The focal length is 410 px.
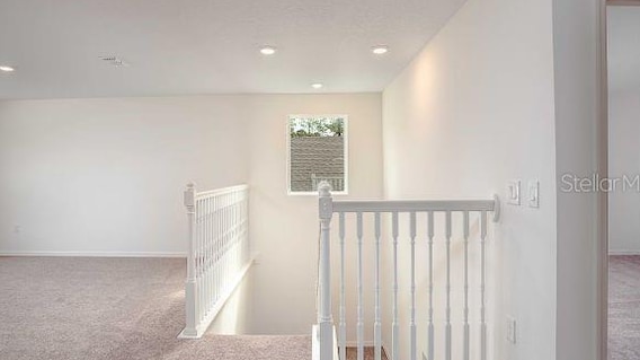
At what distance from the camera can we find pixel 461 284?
2809 millimetres

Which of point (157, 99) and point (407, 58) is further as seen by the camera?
point (157, 99)

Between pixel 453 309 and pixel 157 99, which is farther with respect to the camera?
pixel 157 99

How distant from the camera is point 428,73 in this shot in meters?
3.62

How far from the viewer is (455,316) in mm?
2926

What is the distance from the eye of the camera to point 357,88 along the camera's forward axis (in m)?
5.57

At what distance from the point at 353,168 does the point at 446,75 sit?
2.92 m

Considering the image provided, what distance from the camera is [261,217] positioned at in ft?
19.3

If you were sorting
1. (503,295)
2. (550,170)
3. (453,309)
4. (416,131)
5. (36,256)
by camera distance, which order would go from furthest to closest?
(36,256) → (416,131) → (453,309) → (503,295) → (550,170)

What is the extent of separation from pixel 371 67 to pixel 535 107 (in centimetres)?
270

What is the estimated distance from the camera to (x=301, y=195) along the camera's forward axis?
19.4 ft

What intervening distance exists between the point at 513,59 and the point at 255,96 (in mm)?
4231

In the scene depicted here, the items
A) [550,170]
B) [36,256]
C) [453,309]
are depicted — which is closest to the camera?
[550,170]

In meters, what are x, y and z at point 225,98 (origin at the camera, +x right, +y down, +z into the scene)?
(-1.34, -1.16, 5.85)

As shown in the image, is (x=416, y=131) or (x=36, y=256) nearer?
(x=416, y=131)

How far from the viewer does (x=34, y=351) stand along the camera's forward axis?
9.27ft

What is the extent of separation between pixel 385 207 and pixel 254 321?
14.0ft

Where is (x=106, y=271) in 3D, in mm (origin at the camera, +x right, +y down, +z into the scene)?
(-2655, 1134, 5041)

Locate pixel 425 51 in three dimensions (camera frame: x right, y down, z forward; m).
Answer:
(0.93, -1.14, 3.72)

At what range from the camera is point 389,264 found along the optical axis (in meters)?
5.53

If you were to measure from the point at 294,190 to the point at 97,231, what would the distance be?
114 inches

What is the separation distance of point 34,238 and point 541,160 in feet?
21.6

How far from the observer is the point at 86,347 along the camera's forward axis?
2.91 m
